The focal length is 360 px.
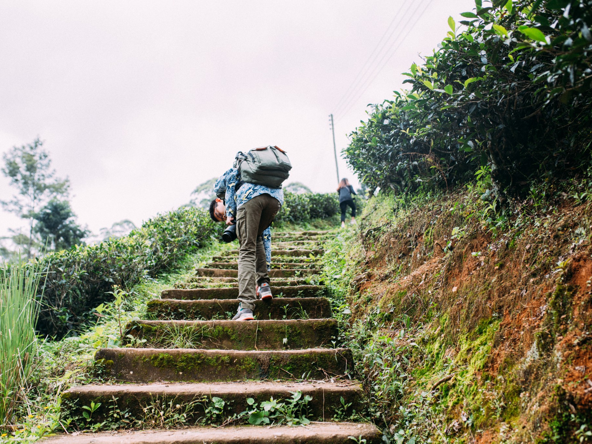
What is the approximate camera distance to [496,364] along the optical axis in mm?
1774

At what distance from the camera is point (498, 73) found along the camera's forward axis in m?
2.18

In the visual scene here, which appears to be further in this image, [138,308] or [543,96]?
[138,308]

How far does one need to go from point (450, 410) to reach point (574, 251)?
3.23 feet

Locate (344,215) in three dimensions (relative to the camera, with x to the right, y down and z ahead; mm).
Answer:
(1233, -155, 9292)

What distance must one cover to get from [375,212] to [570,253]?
3.69 metres

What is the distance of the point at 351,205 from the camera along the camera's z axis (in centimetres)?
921

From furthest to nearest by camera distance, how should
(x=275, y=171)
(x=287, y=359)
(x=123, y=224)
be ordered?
1. (x=123, y=224)
2. (x=275, y=171)
3. (x=287, y=359)

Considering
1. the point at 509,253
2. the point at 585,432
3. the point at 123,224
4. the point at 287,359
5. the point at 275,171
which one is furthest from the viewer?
the point at 123,224

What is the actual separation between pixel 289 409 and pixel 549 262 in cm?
165

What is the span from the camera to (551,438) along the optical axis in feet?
4.41

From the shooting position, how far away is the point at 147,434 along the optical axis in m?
2.08

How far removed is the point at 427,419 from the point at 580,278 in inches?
40.8

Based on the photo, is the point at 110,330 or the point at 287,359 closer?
the point at 287,359

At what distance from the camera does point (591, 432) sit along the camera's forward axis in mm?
1240

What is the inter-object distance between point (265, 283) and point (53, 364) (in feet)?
5.91

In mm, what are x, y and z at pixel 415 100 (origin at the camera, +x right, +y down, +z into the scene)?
(956, -971, 2926)

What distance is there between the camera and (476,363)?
1901 mm

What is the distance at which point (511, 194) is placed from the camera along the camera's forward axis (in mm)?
2374

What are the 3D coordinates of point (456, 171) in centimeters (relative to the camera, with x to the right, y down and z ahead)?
(147, -47, 337)

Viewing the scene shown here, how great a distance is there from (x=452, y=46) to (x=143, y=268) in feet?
14.0

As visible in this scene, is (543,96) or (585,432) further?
(543,96)

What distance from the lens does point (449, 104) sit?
2.40 metres
